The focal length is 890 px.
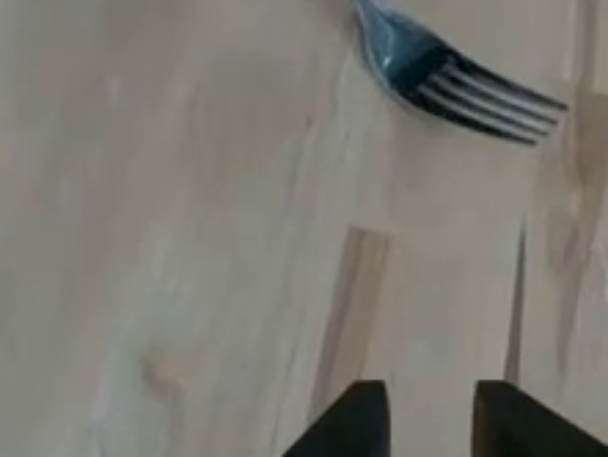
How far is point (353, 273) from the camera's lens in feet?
0.678

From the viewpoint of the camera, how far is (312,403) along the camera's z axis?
0.626 ft

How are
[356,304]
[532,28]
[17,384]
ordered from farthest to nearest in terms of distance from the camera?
[532,28]
[356,304]
[17,384]

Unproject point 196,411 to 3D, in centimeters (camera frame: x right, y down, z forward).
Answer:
(-2.2, 3.8, 18.5)

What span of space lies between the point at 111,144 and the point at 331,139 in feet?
0.171

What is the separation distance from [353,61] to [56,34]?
72 mm

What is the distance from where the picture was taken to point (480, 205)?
223 millimetres

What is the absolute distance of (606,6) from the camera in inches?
10.39

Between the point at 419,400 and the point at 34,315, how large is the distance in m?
0.084

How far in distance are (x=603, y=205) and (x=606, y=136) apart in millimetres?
22

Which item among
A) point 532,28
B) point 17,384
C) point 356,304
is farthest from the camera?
point 532,28

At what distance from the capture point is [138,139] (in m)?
0.208

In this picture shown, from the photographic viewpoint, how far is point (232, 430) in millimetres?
185

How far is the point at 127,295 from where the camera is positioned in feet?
0.628

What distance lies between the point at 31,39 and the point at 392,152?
0.088 metres

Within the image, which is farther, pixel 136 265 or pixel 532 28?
pixel 532 28

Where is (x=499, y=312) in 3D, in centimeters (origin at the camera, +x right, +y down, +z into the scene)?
(4.7, 2.0, 21.1)

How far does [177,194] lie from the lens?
8.05 inches

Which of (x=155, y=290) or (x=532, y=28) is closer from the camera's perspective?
(x=155, y=290)

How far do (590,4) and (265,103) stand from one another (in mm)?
109

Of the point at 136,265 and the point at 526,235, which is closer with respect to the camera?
the point at 136,265

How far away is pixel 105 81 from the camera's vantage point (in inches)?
8.35

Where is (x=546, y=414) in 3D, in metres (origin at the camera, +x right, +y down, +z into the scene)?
(0.026, 0.020, 0.093)
